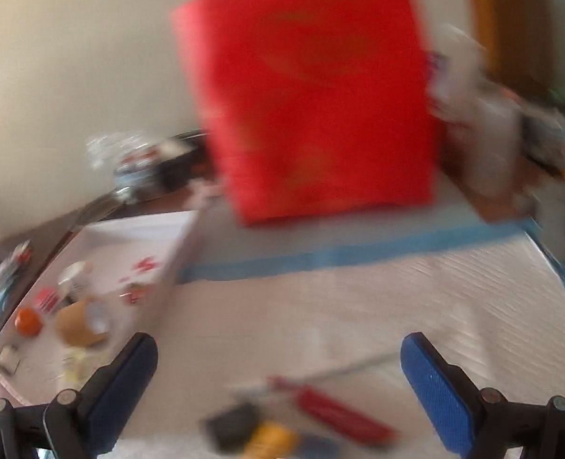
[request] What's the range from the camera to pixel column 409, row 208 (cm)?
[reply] 35.9 cm
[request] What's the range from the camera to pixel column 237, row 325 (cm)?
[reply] 25.9 cm
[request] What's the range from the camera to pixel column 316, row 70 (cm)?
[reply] 25.8 cm
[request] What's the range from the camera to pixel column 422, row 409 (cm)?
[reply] 15.8 cm
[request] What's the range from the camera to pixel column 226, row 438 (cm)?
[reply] 15.3 cm
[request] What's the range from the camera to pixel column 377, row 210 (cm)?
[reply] 36.9 cm
